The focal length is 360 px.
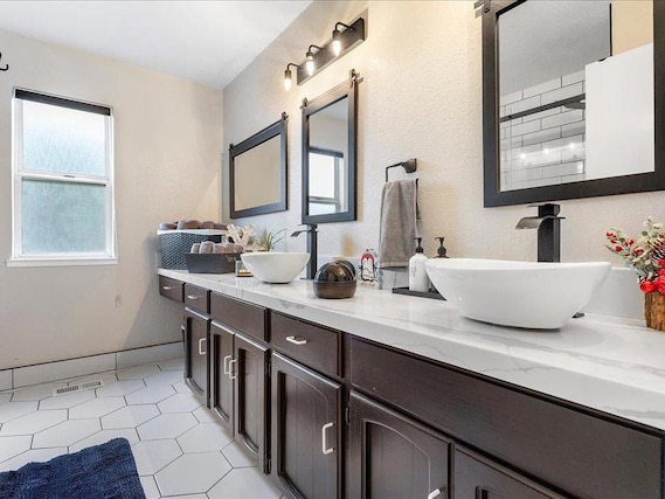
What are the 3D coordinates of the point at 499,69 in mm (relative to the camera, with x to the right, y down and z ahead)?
(604, -649, 1287)

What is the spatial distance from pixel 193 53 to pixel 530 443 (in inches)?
128

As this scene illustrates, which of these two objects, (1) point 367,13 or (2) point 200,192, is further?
(2) point 200,192

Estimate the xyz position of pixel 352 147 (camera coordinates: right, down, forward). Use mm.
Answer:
(107, -542, 1912)

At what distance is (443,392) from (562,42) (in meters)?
1.15

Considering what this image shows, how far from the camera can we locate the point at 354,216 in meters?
1.91

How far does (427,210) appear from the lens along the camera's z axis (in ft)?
5.07

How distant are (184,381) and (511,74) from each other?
2787 millimetres

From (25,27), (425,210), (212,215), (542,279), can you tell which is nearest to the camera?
(542,279)

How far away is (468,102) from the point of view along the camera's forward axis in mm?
1378

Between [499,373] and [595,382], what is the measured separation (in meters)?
0.15

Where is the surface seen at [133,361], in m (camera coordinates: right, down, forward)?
(-1.69, 0.96, 3.08)

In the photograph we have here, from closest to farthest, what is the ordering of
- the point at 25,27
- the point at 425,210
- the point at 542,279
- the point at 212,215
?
1. the point at 542,279
2. the point at 425,210
3. the point at 25,27
4. the point at 212,215

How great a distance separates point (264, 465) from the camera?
4.97ft

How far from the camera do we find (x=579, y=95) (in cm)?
109

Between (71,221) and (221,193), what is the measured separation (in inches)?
47.9

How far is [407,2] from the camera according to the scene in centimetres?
161

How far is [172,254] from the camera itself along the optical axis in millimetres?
2893

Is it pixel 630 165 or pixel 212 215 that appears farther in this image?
pixel 212 215

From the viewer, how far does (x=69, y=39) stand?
2.67m

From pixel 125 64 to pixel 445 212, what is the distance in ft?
9.89

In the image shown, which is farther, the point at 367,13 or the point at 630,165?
the point at 367,13

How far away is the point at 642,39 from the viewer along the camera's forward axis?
96cm
